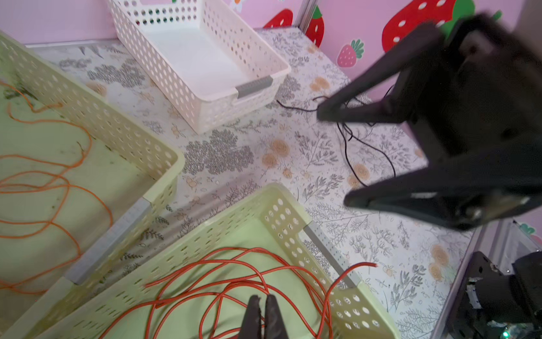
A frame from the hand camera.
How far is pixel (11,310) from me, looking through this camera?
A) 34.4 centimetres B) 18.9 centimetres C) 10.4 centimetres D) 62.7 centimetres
B)
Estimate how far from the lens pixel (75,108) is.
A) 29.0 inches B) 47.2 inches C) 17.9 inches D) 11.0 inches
D)
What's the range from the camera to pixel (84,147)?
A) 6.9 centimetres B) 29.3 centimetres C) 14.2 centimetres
B)
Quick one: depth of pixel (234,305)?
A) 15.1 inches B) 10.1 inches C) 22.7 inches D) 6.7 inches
B)
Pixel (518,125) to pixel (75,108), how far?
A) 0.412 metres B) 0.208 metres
A)
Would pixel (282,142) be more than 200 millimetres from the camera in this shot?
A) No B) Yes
B)
